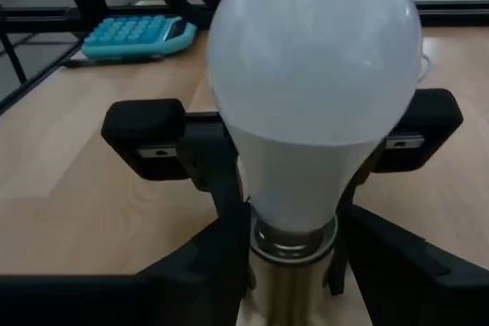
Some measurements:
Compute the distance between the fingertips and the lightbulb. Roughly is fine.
About 65 mm from the lightbulb.
